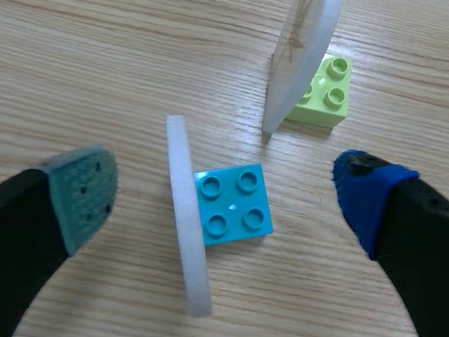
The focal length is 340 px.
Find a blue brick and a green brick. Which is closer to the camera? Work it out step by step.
Blue brick: pixel (235, 213), depth: about 15.0 cm
Green brick: pixel (324, 104), depth: about 17.2 cm
Depths: 15.0 < 17.2
Closer to the camera: blue brick
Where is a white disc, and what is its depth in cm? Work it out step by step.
Position in the image: (200, 302)
Endpoints: (173, 116), (201, 316)
Span in pixels = sqrt((201 - 173)^2 + (316 - 116)^2) = 202 px
True span: about 6.4 cm
Depth = focal length * true span / span in pixels = 340 * 6.4 / 202 = 10.8 cm
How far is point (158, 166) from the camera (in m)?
0.178
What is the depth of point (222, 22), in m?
0.202
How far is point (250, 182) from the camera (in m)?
0.153
